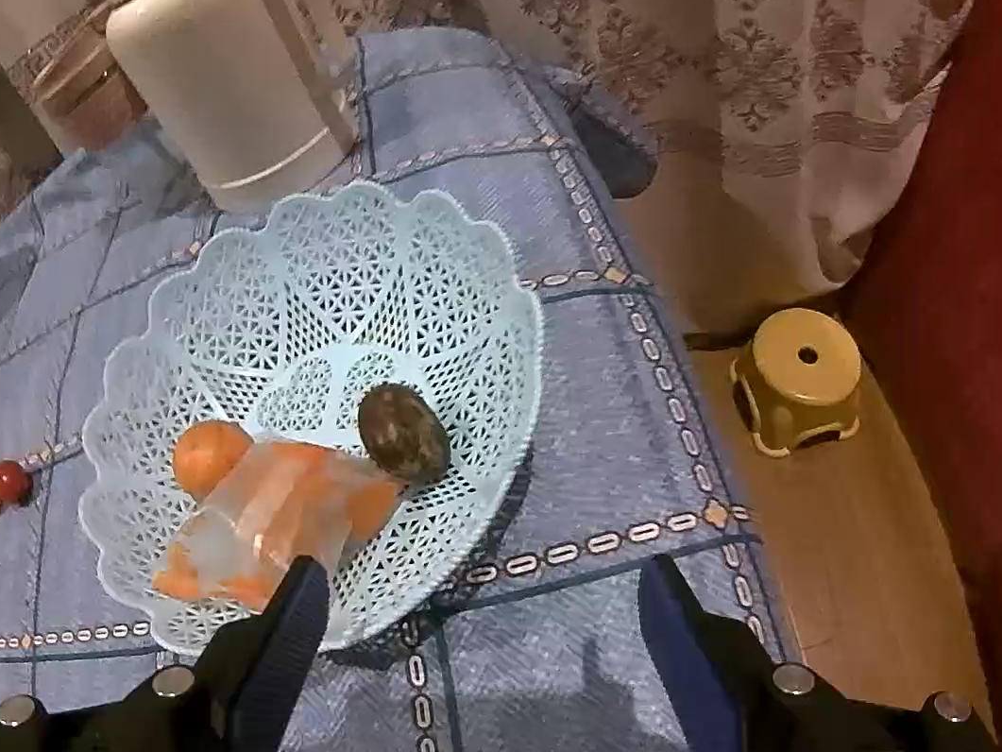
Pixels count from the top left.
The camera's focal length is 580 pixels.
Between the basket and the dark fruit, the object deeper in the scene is the basket.
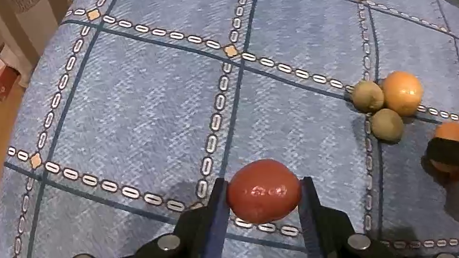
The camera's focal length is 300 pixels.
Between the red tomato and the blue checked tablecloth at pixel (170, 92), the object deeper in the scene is the blue checked tablecloth.
